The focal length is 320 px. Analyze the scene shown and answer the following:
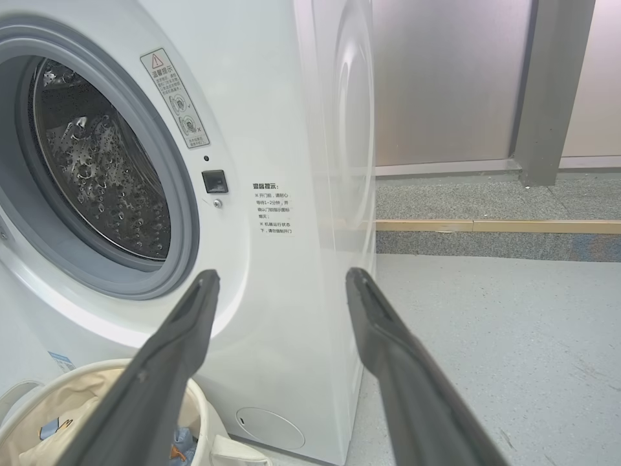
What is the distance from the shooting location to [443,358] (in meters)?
0.676

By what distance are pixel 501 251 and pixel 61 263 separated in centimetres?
103.5

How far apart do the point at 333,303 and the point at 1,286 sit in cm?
57.9

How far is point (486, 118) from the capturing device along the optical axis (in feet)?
3.632

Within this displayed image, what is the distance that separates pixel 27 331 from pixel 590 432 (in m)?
1.008

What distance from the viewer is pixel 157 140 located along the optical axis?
0.291 metres

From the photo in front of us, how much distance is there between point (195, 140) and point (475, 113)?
1.096m

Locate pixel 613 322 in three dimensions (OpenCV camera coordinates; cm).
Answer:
(64.6, 19.1, 71.0)

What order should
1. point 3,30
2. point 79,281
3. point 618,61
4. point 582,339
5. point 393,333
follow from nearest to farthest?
point 393,333 → point 3,30 → point 79,281 → point 582,339 → point 618,61

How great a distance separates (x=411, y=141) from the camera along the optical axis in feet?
3.903

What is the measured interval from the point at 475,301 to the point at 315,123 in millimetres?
726

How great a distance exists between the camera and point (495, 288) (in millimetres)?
840

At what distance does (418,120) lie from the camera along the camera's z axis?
114.7 cm

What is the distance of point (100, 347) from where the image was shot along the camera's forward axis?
0.501 meters

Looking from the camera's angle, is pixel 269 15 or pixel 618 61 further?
pixel 618 61

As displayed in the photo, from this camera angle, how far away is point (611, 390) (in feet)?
1.907

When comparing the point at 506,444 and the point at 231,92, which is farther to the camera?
the point at 506,444

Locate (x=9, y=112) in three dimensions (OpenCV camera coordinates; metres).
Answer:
(-0.399, -0.160, 0.375)

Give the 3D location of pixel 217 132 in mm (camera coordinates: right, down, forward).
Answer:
(-83, -89, 275)

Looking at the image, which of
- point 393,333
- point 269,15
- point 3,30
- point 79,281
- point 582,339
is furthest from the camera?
point 582,339

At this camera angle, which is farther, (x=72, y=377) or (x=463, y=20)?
(x=463, y=20)

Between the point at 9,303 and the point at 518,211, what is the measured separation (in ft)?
3.994

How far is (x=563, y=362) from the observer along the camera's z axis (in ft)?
2.108
